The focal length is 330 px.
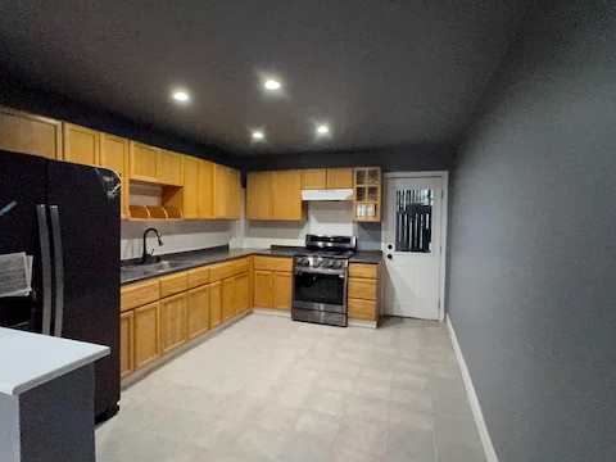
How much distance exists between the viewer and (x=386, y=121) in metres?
3.44

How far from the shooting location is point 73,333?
2.04 meters

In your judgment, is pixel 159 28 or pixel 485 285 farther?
pixel 485 285

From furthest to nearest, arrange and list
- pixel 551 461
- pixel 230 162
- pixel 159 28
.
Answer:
1. pixel 230 162
2. pixel 159 28
3. pixel 551 461

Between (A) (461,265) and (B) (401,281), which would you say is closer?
(A) (461,265)

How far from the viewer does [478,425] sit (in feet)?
7.46

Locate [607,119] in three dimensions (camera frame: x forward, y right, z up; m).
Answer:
(0.94, 0.84, 0.31)

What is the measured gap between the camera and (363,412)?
7.96ft

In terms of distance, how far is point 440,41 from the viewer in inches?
74.9

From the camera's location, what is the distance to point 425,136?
4.09 metres

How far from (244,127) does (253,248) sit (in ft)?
7.98

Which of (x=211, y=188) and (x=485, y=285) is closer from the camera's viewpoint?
(x=485, y=285)

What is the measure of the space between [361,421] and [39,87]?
140 inches

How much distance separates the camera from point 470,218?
302 cm

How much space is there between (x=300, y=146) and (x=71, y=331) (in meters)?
3.55

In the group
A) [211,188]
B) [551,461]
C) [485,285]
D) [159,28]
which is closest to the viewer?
[551,461]

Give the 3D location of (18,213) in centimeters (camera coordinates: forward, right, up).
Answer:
(176, -162, 10)

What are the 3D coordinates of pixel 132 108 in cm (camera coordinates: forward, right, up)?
(301, -166, 116)

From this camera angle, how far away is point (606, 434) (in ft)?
2.93

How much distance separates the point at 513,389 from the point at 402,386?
133 cm

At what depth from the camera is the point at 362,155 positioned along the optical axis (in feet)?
16.3

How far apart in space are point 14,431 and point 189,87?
2360 mm

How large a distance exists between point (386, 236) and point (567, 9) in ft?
12.7
